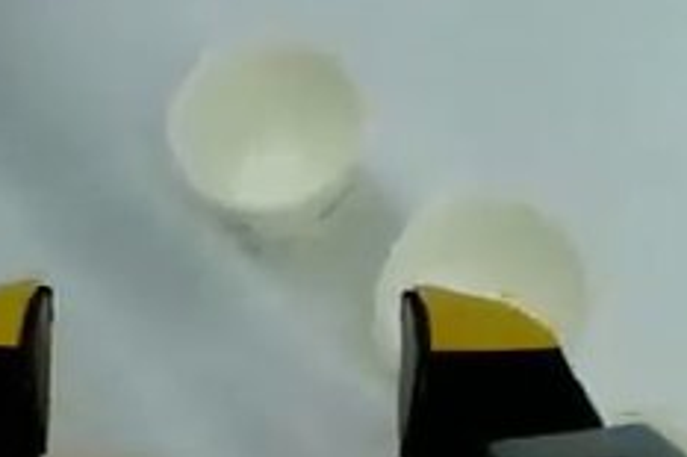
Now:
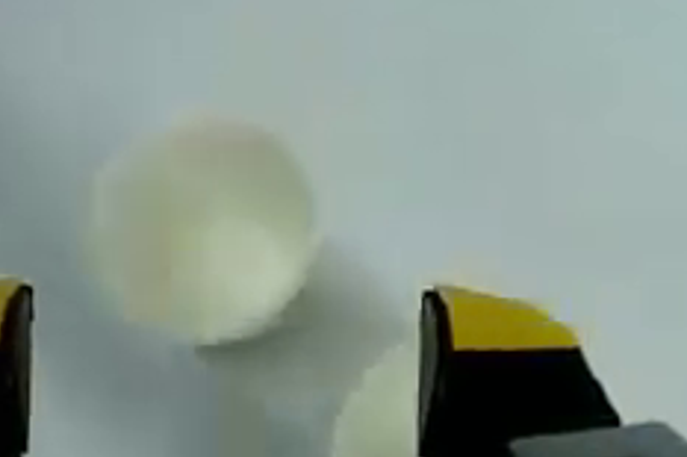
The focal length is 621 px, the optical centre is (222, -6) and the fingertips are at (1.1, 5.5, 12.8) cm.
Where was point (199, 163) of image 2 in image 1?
[265, 71]
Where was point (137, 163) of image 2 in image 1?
[212, 73]
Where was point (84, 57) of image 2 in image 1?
[143, 17]
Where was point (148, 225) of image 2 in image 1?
[221, 120]
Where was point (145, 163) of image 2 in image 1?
[219, 73]
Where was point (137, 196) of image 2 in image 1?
[211, 98]
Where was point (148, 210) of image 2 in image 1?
[221, 109]
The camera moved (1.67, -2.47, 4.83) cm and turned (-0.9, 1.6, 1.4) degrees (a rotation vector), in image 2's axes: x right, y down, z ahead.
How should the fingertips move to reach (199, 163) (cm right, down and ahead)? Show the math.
Match in image 1: (265, 71)
Lens distortion: small
With the camera's turn undone = (265, 71) rotated by (0.9, -1.6, -1.4) degrees = (249, 60)
Disparity in y = 60 - 163 = -103 px
Pixels from centre = 60 - (-6) = 66 px
Depth = (focal length × move down - pixels from centre × move ahead) / disparity = (621 × (-2.47) - 66 × 4.83) / (-103) = (-1533.87 - 318.78) / (-103) = -1852.65 / (-103) = 18.0 cm
Right of the camera = (x - centre x) × depth / focal length = (199 - 222) × 18.0 / 621 = -0.7 cm
Down from the camera = (y - centre y) × depth / focal length = (163 - (-6)) × 18.0 / 621 = 4.9 cm
Offset = (right, down, depth) - fingertips = (-0.7, 4.9, 18.0) - (1.1, 5.5, 12.8) = (-1.8, -0.6, 5.2) cm
If I closed now, would that point be between the fingertips? no
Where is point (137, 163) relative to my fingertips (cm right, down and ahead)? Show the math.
Match in image 1: (212, 73)
Lens distortion: small
With the camera's turn undone = (212, 73) rotated by (0.9, -1.6, -1.4) degrees = (196, 64)
Disparity in y = 64 - 163 = -99 px
Pixels from centre = 64 - (-6) = 70 px
Depth = (focal length × move down - pixels from centre × move ahead) / disparity = (621 × (-2.47) - 70 × 4.83) / (-99) = (-1533.87 - 338.1) / (-99) = -1871.97 / (-99) = 18.9 cm
Right of the camera ≈ -2.7 cm
Down from the camera ≈ 5.3 cm
Offset = (right, down, depth) - fingertips = (-2.7, 5.3, 18.9) - (1.1, 5.5, 12.8) = (-3.8, -0.2, 6.1) cm
If I closed now, would that point be between the fingertips? no
